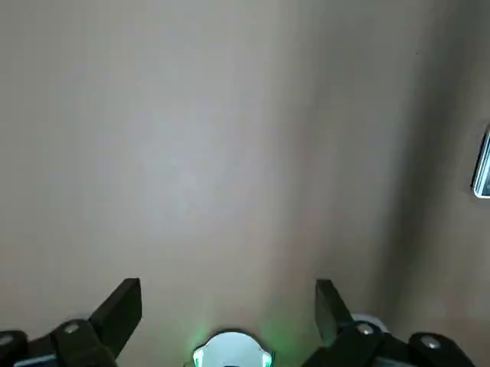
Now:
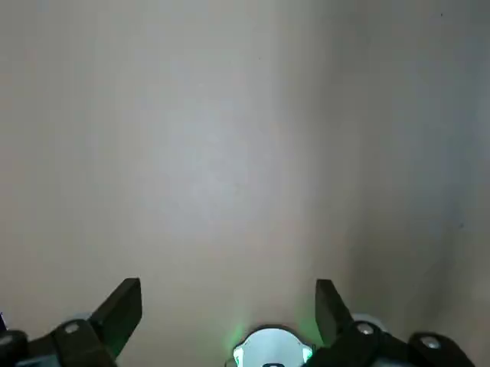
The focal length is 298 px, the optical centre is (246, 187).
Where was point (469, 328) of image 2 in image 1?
hidden
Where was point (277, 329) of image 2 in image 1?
[238, 333]
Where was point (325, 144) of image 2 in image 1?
[299, 157]
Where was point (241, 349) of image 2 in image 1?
[201, 351]
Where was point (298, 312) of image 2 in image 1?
[260, 317]
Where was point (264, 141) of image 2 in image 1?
[243, 148]
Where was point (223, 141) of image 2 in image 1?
[204, 143]
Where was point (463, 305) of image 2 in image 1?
[412, 318]
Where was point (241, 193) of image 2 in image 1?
[216, 195]
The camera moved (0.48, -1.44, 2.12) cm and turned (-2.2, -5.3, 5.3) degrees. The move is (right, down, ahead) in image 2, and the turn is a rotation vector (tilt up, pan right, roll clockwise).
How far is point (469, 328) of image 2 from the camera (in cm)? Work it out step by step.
Match in image 1: hidden, so can't triangulate
Estimated depth ≈ 67.0 cm
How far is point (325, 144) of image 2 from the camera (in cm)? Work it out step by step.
Match in image 1: (299, 157)
Lens distortion: small
With the camera's turn undone = (299, 157) rotated by (2.2, 5.3, -5.3) degrees = (325, 138)
Disparity in y = 138 − 144 = -6 px, too small to triangulate
Estimated depth ≈ 55.1 cm
